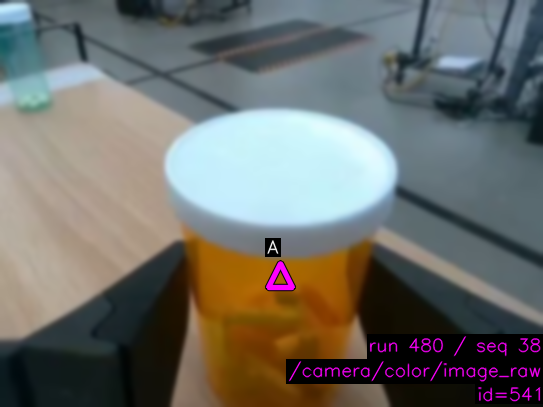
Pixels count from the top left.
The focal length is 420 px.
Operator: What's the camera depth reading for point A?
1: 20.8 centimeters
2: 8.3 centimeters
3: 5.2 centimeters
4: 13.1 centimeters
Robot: 2
